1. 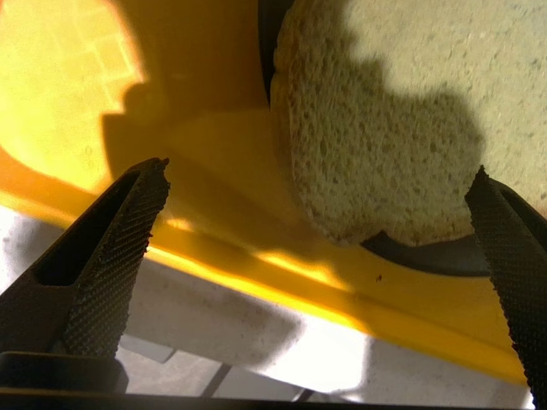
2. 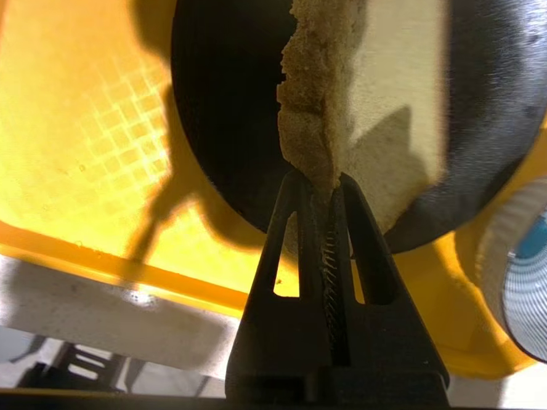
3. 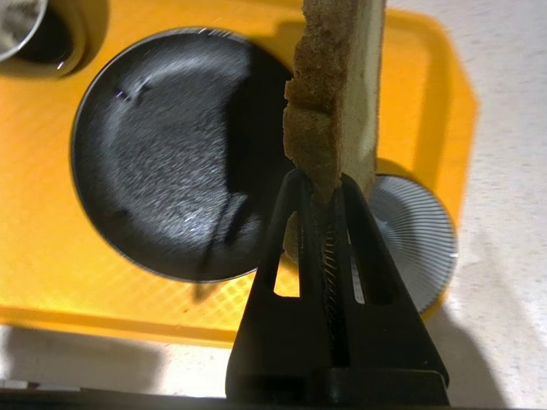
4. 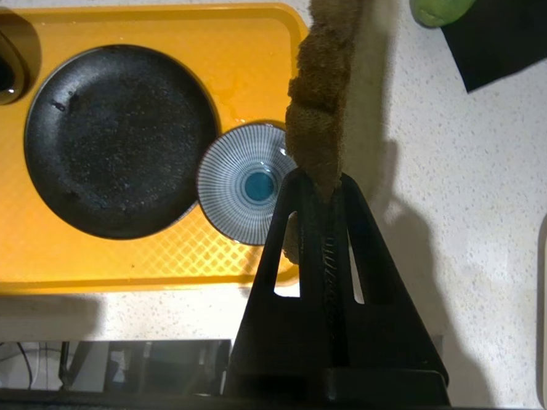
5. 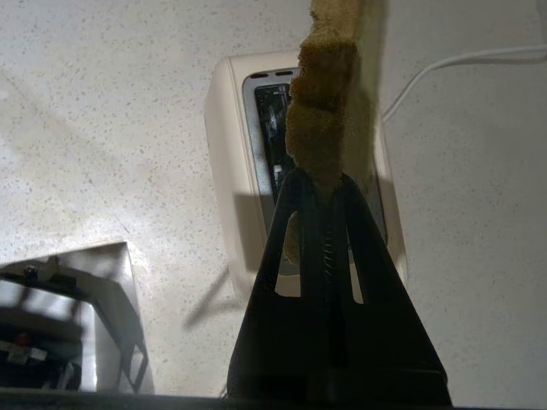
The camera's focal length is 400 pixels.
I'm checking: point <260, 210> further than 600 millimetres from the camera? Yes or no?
no

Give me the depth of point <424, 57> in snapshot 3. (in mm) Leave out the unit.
347

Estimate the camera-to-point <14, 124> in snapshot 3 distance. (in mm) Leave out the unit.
327

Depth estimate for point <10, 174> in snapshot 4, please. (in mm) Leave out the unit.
442

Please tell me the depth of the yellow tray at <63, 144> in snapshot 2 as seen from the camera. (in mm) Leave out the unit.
208

